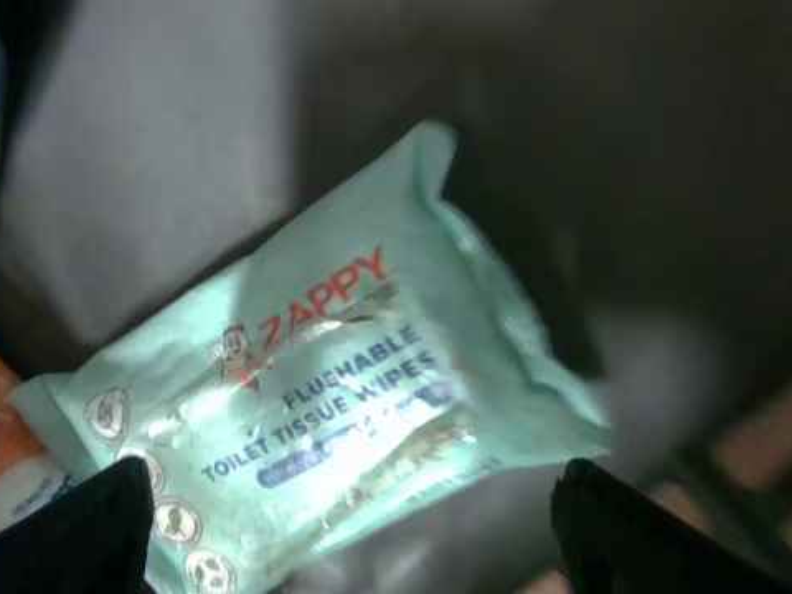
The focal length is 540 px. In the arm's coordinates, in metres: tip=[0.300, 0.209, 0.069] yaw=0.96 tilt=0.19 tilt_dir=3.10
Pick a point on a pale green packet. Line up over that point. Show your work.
Pale green packet: at (344, 380)
Going straight down, the gripper lands at: (355, 430)
Error right in the picture ≈ -0.002 m
Error up in the picture ≈ 0.010 m
Picture right, in the arm's axes = (cos(yaw), sin(yaw)) = (cos(0.96), sin(0.96)) = (0.574, 0.819)
Picture up, in the arm's axes = (-sin(yaw), cos(yaw)) = (-0.819, 0.574)
Move = error right × picture right + error up × picture up = -0.002 × (0.574, 0.819) + 0.010 × (-0.819, 0.574) = (-0.009, 0.004) m
Goal = tip + move = (0.300, 0.209) + (-0.009, 0.004) = (0.291, 0.213) m
Distance to move = √((-0.009)² + 0.004²) = 0.010 m
Lined up already (within 0.02 m)? 0.010 < 0.02, so yes
